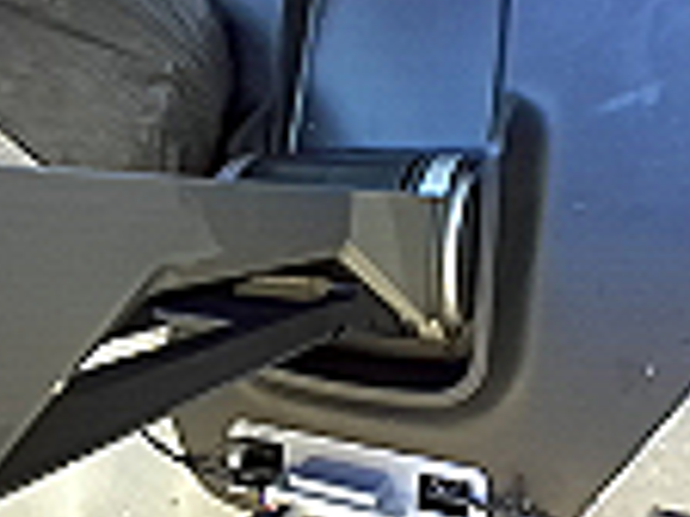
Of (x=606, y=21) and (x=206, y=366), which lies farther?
(x=606, y=21)

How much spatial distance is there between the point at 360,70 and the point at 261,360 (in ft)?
1.070

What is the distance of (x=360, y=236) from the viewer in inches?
10.75

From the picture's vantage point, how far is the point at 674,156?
0.323 metres

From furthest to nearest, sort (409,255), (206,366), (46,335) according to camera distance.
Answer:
(409,255)
(206,366)
(46,335)

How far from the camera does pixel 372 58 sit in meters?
0.477

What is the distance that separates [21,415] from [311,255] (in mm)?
122

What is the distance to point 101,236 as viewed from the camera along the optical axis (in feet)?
0.512

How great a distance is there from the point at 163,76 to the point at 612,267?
11.93 inches

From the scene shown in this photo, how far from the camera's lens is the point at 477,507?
0.391m

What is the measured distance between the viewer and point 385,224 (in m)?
0.291

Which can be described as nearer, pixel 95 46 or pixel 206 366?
pixel 206 366

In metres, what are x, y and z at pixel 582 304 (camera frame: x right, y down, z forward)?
(0.136, 0.027, 0.308)

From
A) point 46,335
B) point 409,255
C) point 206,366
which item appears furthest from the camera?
point 409,255

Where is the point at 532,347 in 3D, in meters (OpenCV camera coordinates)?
(0.106, 0.050, 0.304)

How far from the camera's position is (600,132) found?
339mm

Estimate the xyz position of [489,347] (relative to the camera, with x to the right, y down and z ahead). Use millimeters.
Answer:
(91, 56, 342)

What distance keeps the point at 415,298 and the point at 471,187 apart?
80 mm

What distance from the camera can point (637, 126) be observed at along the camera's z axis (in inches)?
13.25

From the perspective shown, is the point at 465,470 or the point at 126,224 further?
the point at 465,470

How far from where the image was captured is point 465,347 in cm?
37.5

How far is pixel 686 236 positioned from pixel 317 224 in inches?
9.12

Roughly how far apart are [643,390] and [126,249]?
1.048 ft
